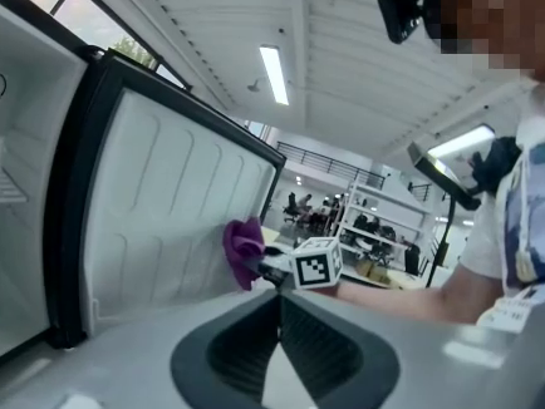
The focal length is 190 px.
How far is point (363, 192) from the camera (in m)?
3.349
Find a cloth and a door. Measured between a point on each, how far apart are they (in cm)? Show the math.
Cloth: at (241, 252), depth ~ 33.8 cm
Door: at (172, 212), depth ~ 27.1 cm
Offset in the image plane ~ 12.4 cm
Depth offset = 33.8 - 27.1 = 6.7 cm
Total distance = sqrt(offset in the image plane**2 + depth offset**2) = sqrt(12.4**2 + 6.7**2) = 14.1 cm
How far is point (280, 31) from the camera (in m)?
1.638
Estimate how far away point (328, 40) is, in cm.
156.0
